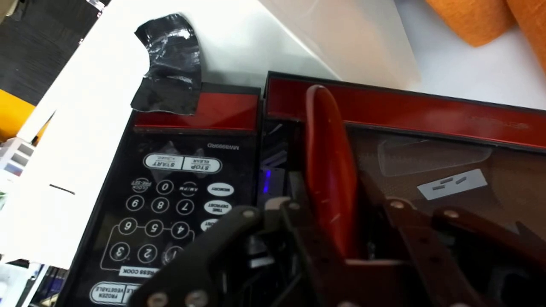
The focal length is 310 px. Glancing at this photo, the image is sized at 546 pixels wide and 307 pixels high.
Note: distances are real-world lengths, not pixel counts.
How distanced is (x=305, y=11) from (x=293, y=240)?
0.815 feet

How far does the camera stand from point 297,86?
23.2 centimetres

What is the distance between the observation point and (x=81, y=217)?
0.55 m

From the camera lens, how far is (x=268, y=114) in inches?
8.58

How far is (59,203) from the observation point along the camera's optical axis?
1.697 feet

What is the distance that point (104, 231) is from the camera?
0.20 m

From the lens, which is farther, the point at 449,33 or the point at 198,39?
the point at 449,33

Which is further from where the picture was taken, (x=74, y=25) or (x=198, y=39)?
(x=74, y=25)

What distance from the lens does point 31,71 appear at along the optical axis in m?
1.61

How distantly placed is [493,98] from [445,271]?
87.8cm

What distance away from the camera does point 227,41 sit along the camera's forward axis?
25.6cm

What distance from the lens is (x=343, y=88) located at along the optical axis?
0.24 metres

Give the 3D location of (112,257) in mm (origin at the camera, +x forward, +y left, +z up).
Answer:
(197, 101, -65)

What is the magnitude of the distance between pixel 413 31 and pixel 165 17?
90.7cm

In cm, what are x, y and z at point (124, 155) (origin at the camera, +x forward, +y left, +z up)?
(23.2, 11.0, 0.0)

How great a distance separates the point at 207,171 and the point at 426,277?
0.571 ft

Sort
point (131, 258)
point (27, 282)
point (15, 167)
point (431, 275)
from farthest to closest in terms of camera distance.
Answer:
point (27, 282) → point (15, 167) → point (131, 258) → point (431, 275)

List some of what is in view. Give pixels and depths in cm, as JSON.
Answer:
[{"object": "control panel", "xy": [175, 238], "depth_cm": 20.4}]
